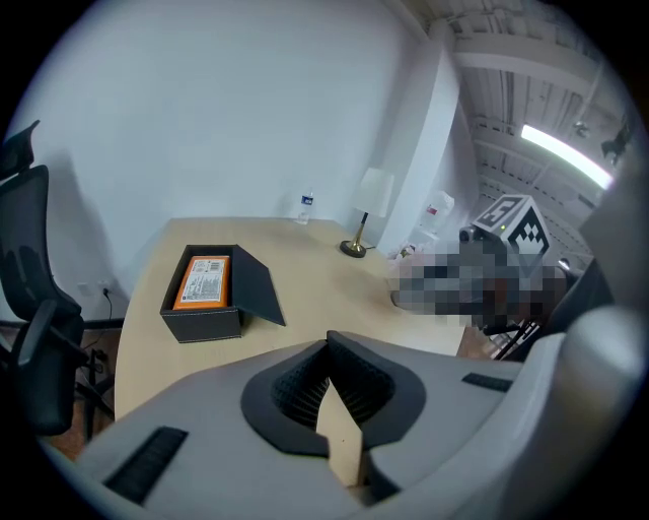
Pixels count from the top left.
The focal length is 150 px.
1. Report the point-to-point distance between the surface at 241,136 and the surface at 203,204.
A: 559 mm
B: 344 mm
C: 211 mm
B
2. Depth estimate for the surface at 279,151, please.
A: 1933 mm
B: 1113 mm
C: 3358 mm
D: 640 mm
D
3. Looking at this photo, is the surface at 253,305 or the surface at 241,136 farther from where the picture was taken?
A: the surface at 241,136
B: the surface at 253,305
A
